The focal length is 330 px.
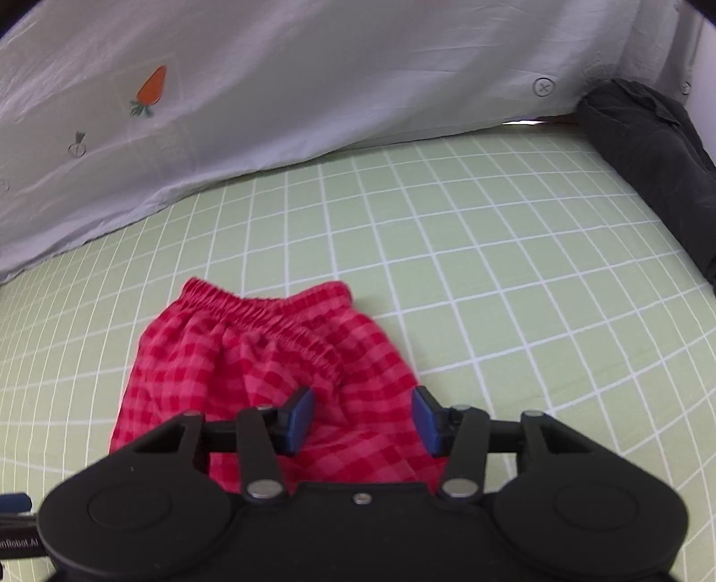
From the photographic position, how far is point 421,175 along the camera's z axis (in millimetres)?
314

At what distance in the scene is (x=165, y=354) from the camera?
0.153 metres

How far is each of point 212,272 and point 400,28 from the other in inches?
11.50

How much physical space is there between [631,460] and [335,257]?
0.852 feet

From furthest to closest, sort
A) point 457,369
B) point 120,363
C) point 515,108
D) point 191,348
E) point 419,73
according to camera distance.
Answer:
point 515,108 → point 419,73 → point 120,363 → point 457,369 → point 191,348

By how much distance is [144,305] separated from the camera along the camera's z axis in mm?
255

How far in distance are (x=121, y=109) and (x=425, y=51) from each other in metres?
0.329

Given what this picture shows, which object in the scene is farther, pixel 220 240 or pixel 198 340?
pixel 220 240

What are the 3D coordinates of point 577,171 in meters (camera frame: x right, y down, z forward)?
(0.247, -0.161, 0.307)

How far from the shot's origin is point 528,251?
0.798 feet

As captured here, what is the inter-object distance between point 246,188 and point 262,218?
0.232ft

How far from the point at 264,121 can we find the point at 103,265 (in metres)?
0.254

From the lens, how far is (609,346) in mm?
188

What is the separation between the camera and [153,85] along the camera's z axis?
9.13 inches

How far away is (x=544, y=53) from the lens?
244mm

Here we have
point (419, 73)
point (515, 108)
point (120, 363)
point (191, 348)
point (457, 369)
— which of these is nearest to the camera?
point (191, 348)

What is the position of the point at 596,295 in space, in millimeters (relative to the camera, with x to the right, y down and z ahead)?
(178, -11, 212)

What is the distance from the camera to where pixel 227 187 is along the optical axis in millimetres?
345

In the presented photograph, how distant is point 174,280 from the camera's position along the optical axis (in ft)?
0.878

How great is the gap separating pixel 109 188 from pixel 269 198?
0.244m

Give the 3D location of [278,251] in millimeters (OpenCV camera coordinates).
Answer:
(-74, -49, 270)

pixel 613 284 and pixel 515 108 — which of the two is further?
pixel 515 108
